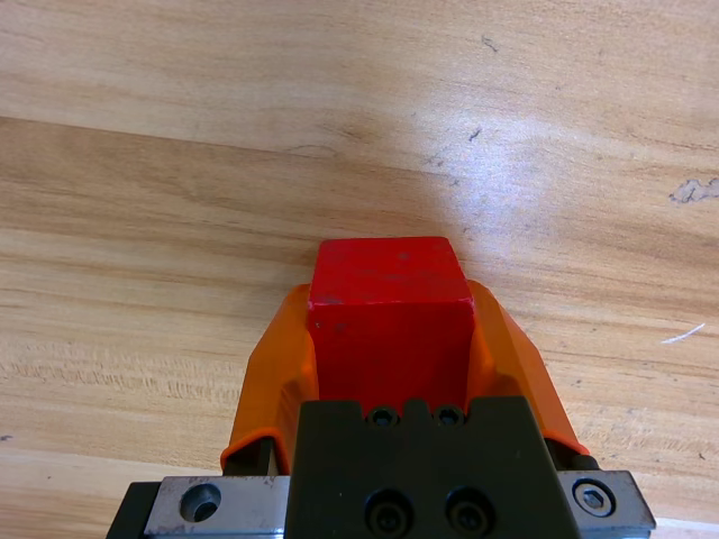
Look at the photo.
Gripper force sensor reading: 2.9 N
Determine whether the surface at <126, 309> is located at a distance greater than 0.2m from the camera. Answer in JSON. Answer: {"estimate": false}
What is the distance between the camera and the small matte red cube at pixel <390, 320>? Answer in m. A rough figure will do. Answer in JSON. Answer: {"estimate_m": 0.11}
What's the straight distance from the small matte red cube at pixel <390, 320> over to the surface at <126, 309>? Answer in m. A rough figure will do. Answer in JSON. Answer: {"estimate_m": 0.10}
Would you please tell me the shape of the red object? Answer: It is a block with flat faces, much like a cube.
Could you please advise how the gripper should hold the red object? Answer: Firmly, by two opposite sides.
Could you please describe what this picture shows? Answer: A gripper with orange fingers is holding a red block over a wooden surface.
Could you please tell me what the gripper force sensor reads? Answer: 2.9 N
